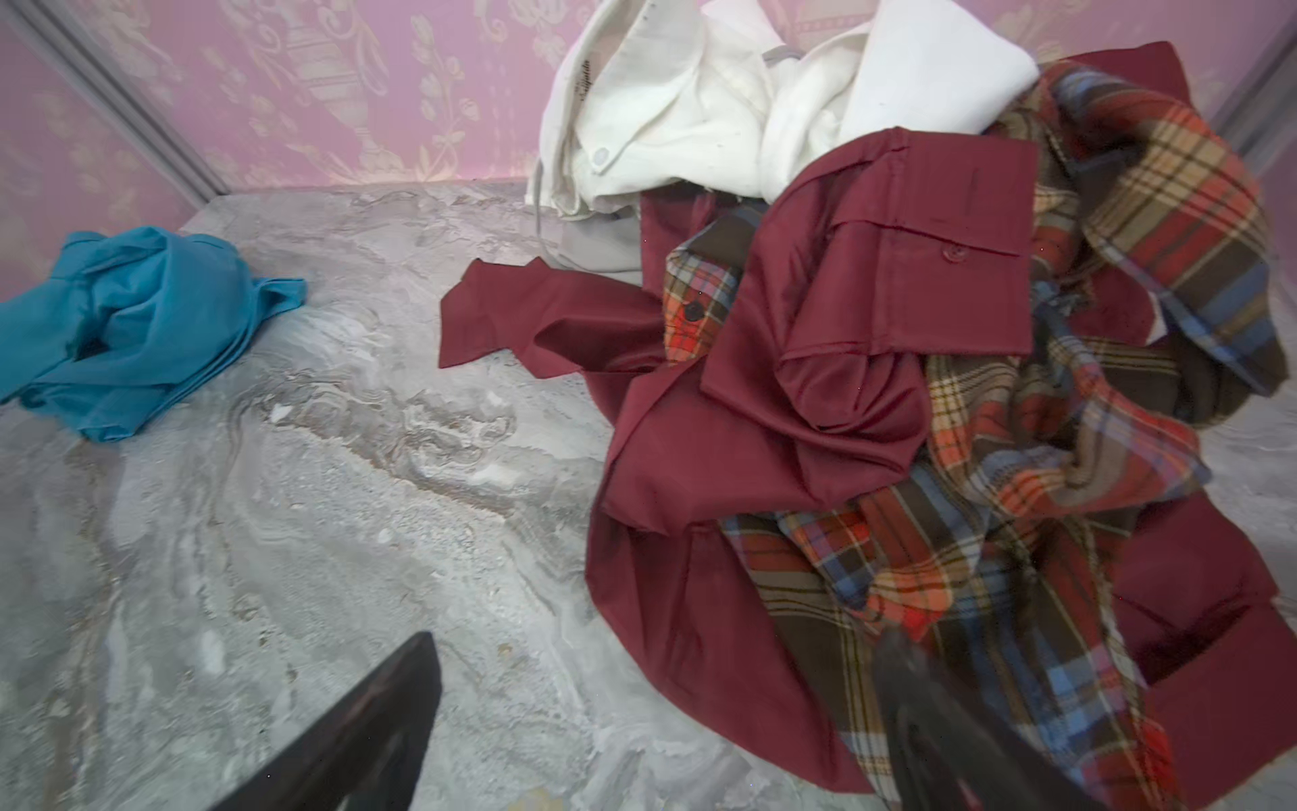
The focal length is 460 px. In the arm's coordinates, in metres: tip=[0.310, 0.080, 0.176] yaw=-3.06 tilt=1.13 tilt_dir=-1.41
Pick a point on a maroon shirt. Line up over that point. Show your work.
Maroon shirt: at (842, 351)
Where the gripper would land: (700, 719)
Offset right in the picture ≈ 0.079 m
Offset up in the picture ≈ 0.121 m
Picture right, in the arm's axes = (cos(yaw), sin(yaw)) = (cos(-3.06), sin(-3.06)) = (-0.997, -0.082)
Picture up, in the arm's axes = (-sin(yaw), cos(yaw)) = (0.082, -0.997)
Move = offset right × picture right + offset up × picture up = 0.079 × (-0.997, -0.082) + 0.121 × (0.082, -0.997) = (-0.069, -0.127) m
Target = tip + move = (0.310, 0.080) + (-0.069, -0.127) = (0.241, -0.047) m
Length of the move = √((-0.069)² + (-0.127)²) = 0.145 m
Lined up before moving (within 0.02 m)? 0.145 ≥ 0.02, so no
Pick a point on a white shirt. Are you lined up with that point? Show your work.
White shirt: at (701, 104)
Where the gripper would land: (700, 719)
Offset right in the picture ≈ 0.031 m
Offset up in the picture ≈ 0.280 m
Picture right, in the arm's axes = (cos(yaw), sin(yaw)) = (cos(-3.06), sin(-3.06)) = (-0.997, -0.082)
Picture up, in the arm's axes = (-sin(yaw), cos(yaw)) = (0.082, -0.997)
Move = offset right × picture right + offset up × picture up = 0.031 × (-0.997, -0.082) + 0.280 × (0.082, -0.997) = (-0.008, -0.282) m
Target = tip + move = (0.310, 0.080) + (-0.008, -0.282) = (0.302, -0.202) m
Length of the move = √((-0.008)² + (-0.282)²) = 0.282 m
Lined up (within 0.02 m)? 0.282 ≥ 0.02, so no
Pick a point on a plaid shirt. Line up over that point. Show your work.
Plaid shirt: at (1053, 457)
Where the gripper would land: (700, 719)
Offset right in the picture ≈ 0.137 m
Offset up in the picture ≈ 0.063 m
Picture right, in the arm's axes = (cos(yaw), sin(yaw)) = (cos(-3.06), sin(-3.06)) = (-0.997, -0.082)
Picture up, in the arm's axes = (-sin(yaw), cos(yaw)) = (0.082, -0.997)
Move = offset right × picture right + offset up × picture up = 0.137 × (-0.997, -0.082) + 0.063 × (0.082, -0.997) = (-0.131, -0.074) m
Target = tip + move = (0.310, 0.080) + (-0.131, -0.074) = (0.179, 0.006) m
Length of the move = √((-0.131)² + (-0.074)²) = 0.150 m
Lined up before moving (within 0.02 m)? 0.150 ≥ 0.02, so no
